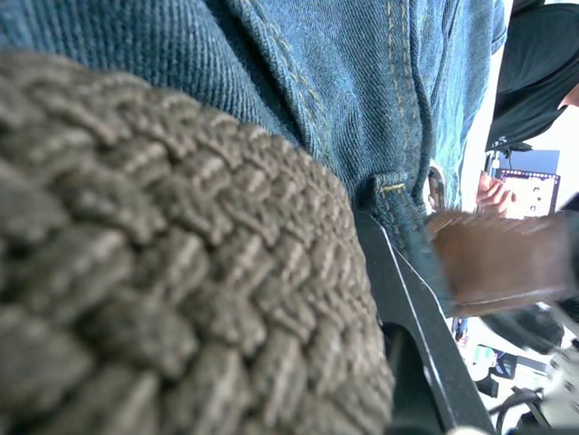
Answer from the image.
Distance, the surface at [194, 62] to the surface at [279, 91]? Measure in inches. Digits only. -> 0.8
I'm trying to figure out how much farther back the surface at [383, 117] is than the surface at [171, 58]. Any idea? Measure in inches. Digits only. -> 1.9
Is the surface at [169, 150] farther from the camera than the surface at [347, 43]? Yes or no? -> No
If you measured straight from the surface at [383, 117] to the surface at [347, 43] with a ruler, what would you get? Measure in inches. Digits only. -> 1.0
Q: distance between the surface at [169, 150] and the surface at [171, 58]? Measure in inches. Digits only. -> 0.9
